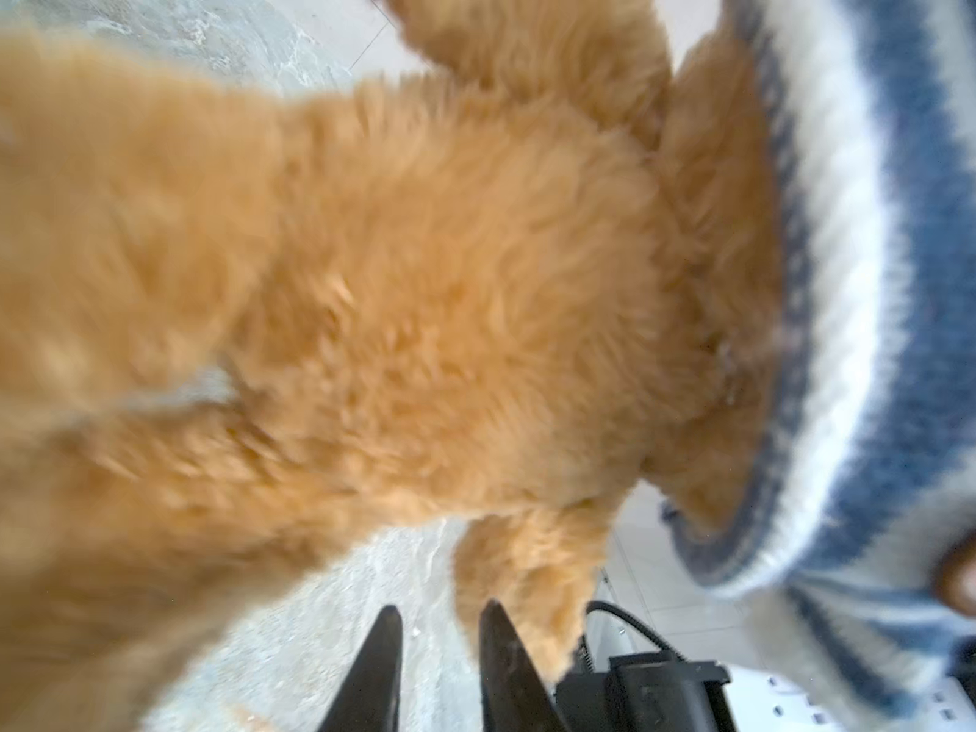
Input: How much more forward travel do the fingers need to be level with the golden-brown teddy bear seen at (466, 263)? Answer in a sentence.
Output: The approach-axis offset between the TCP and the golden-brown teddy bear seen at (466, 263) is 1.8 cm.
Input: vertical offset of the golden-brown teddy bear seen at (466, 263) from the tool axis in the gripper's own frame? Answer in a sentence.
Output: The up/down move of the end effector in its own frame that lines it up with the golden-brown teddy bear seen at (466, 263) is 7.3 cm up.
